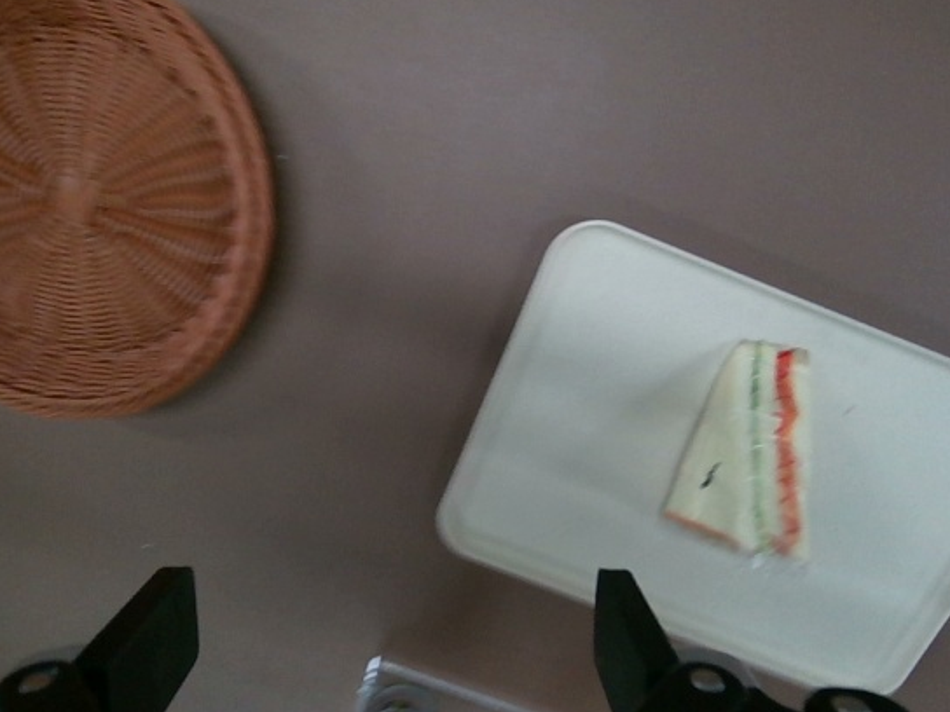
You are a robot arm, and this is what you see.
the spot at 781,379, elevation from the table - 2.1 cm
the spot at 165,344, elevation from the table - 2.3 cm
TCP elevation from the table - 32.1 cm
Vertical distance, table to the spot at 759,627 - 0.0 cm
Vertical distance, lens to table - 46.3 cm
